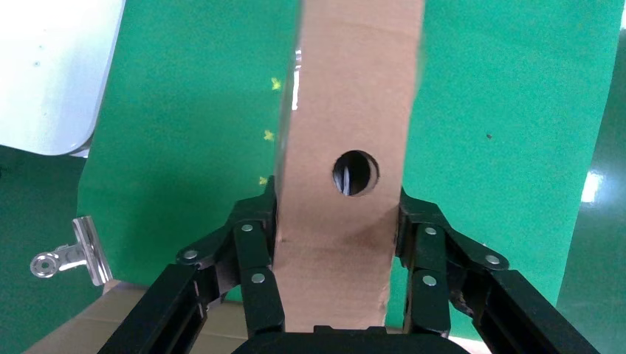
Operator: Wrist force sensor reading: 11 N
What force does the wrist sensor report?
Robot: The wrist sensor reports a force of 11 N.
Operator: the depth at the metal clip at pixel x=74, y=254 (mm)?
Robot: I'd estimate 338 millimetres.
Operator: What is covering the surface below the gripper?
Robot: A green cloth or mat
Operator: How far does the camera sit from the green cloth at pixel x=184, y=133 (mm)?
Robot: Roughly 375 millimetres from the viewpoint.
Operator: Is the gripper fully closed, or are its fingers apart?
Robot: The gripper's fingers are apart, with a cardboard object between them.
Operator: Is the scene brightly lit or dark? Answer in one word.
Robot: Bright
